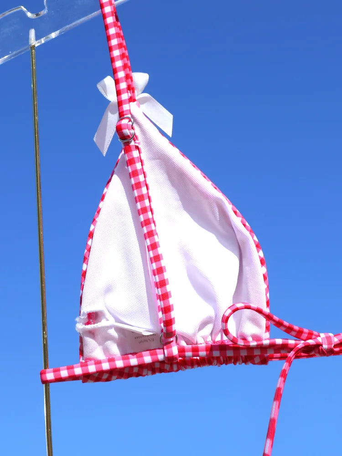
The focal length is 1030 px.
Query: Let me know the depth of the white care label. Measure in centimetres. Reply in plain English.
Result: Maybe 82.0 cm.
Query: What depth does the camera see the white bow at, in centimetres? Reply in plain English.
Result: Somewhere near 86.4 cm.
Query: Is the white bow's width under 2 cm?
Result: no
